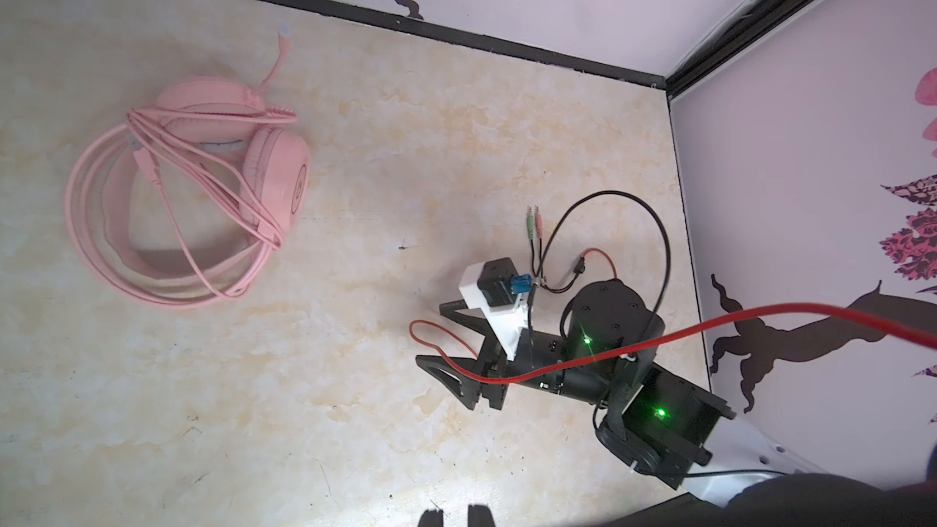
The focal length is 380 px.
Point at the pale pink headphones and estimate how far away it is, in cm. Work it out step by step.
Location: (211, 122)
Edges: (81, 256), (302, 139)
Span in pixels = √((302 − 81)² + (256 − 139)²) = 250 px
True span ≈ 24.8 cm
Distance = focal length × true span ÷ span in pixels = 380 × 24.8 ÷ 250 = 37.7 cm
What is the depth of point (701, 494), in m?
0.311
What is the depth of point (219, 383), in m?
0.406
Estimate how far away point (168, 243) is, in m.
0.400
